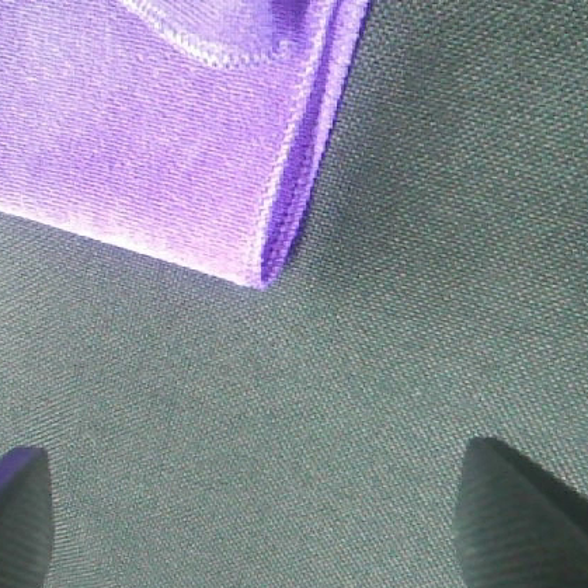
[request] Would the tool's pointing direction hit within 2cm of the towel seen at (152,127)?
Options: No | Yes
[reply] No
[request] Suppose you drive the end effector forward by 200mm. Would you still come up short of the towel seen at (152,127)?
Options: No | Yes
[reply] No
